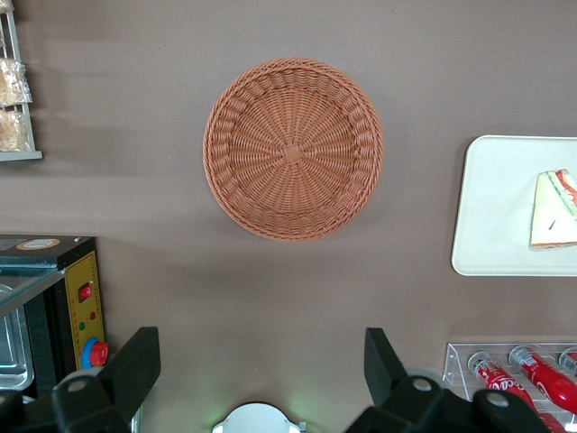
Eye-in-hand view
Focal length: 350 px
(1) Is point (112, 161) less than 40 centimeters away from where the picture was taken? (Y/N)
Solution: N
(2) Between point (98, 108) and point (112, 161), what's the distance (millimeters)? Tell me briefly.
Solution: From point (98, 108) to point (112, 161) it is 91 millimeters.
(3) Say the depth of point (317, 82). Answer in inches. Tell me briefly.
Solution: In camera coordinates, point (317, 82) has a depth of 22.1 inches.
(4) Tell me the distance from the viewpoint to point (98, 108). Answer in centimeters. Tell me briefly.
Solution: Along the camera's viewing axis, point (98, 108) is 59.4 centimeters out.
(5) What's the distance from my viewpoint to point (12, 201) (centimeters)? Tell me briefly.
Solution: Point (12, 201) lies at roughly 62.8 centimeters from the camera.
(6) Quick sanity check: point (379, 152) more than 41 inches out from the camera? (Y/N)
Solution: N
